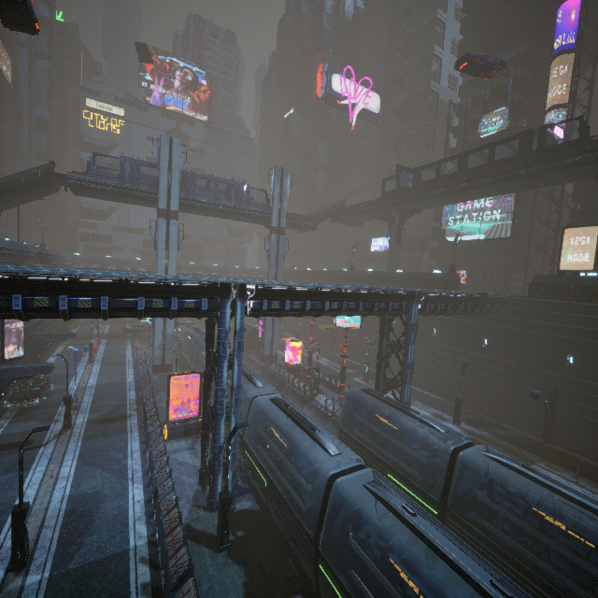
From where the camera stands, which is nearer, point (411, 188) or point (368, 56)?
point (411, 188)

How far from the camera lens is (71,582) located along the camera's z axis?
11719 mm

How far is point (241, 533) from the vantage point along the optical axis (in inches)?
569

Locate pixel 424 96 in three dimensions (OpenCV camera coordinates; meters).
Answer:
(23.09, -37.17, 54.94)

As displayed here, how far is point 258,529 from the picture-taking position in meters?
14.7

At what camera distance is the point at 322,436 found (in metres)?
13.8

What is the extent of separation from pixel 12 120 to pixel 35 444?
85585mm

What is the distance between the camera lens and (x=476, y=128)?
42.5m

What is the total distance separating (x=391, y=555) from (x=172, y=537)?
10.1 meters

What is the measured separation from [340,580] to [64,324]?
52.2 m

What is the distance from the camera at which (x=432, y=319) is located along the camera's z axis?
1375 inches

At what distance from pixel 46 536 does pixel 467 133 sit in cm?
5898

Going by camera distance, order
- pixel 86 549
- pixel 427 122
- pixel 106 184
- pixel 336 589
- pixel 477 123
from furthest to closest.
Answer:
pixel 427 122 > pixel 477 123 > pixel 106 184 > pixel 86 549 > pixel 336 589

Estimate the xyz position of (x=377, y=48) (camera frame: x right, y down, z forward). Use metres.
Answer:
(17.08, -54.28, 64.69)

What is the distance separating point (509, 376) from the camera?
27.8 metres

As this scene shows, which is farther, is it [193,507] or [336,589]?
[193,507]

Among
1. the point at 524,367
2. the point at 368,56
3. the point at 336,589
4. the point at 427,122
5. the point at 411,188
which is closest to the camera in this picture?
the point at 336,589

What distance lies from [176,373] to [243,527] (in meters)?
11.2

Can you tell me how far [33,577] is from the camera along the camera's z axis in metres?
11.8

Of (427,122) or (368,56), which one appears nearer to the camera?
(427,122)

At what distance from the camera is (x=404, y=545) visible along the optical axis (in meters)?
10.2

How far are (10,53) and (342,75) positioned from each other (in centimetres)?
7530

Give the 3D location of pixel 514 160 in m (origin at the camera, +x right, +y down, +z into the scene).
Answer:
(20.50, -13.20, 28.45)
